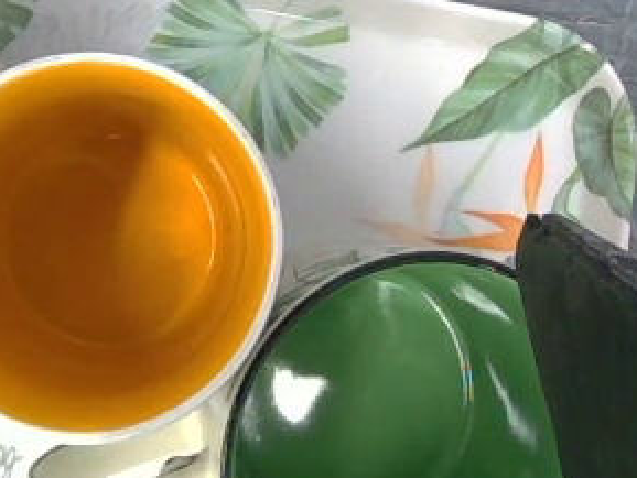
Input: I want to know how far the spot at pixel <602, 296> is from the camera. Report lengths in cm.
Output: 12 centimetres
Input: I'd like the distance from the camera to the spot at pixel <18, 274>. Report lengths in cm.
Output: 31 centimetres
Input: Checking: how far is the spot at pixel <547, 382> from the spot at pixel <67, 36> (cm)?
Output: 24 centimetres
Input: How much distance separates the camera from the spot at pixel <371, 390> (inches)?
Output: 13 inches
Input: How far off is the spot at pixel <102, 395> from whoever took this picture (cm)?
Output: 24 centimetres
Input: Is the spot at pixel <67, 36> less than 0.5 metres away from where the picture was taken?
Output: Yes
